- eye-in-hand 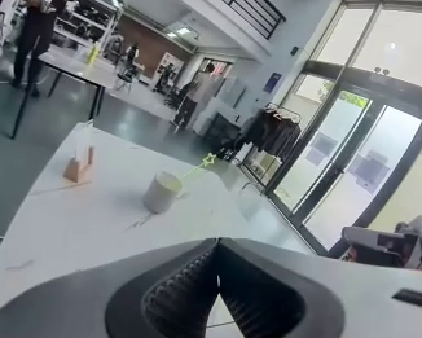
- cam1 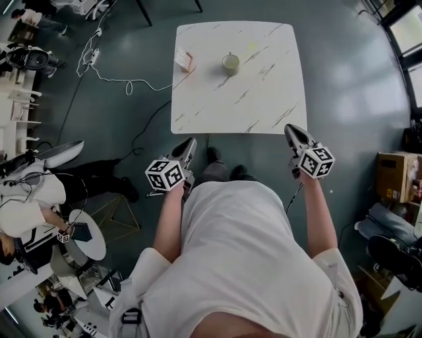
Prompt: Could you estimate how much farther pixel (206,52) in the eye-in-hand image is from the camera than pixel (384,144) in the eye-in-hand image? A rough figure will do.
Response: Estimated 3.6 meters.

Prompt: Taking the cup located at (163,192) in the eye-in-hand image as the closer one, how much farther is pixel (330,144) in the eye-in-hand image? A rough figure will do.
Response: It's 2.4 meters farther away.

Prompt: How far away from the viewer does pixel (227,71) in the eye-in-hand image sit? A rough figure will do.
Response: About 5.5 meters.

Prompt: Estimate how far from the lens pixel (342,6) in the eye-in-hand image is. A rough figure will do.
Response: Somewhere near 3.0 meters.

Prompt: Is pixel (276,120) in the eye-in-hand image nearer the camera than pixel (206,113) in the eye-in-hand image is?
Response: Yes

